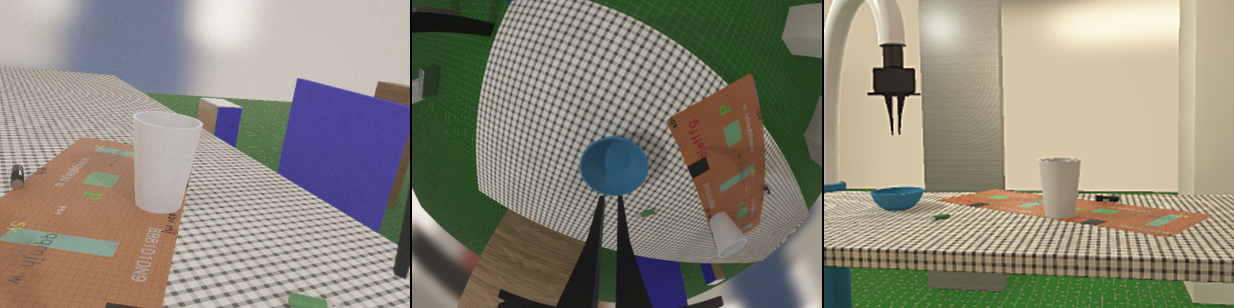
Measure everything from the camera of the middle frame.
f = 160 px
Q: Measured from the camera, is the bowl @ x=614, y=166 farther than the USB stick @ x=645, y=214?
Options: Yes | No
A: No
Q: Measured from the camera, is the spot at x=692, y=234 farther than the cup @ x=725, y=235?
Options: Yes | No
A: Yes
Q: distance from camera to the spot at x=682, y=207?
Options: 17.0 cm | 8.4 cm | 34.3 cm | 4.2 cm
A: 34.3 cm
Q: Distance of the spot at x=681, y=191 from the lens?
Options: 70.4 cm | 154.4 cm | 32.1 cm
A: 32.1 cm
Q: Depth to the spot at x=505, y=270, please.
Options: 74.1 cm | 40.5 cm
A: 74.1 cm
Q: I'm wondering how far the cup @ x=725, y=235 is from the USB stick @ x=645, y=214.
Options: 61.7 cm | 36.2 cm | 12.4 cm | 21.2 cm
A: 21.2 cm
